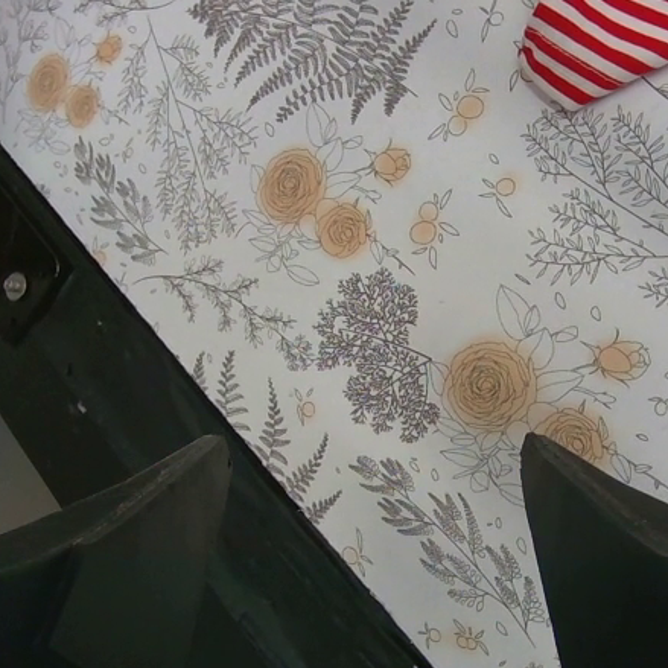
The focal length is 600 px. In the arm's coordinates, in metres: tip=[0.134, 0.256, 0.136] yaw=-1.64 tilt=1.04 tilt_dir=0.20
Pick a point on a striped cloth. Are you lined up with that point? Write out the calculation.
Striped cloth: at (586, 46)
Going straight down, the gripper lands at: (493, 443)
Error right in the image: about 0.047 m
Error up in the image: about 0.158 m
Image right, in the arm's axes = (cos(yaw), sin(yaw)) = (cos(-1.64), sin(-1.64)) = (-0.069, -0.998)
Image up, in the arm's axes = (-sin(yaw), cos(yaw)) = (0.998, -0.069)
Move = error right * image right + error up * image up = 0.047 * (-0.069, -0.998) + 0.158 * (0.998, -0.069) = (0.154, -0.058) m
Goal = tip + move = (0.134, 0.256) + (0.154, -0.058) = (0.288, 0.198) m
Distance to move = sqrt(0.154^2 + (-0.058)^2) = 0.165 m
Lined up (within 0.02 m)? 0.165 >= 0.02, so no
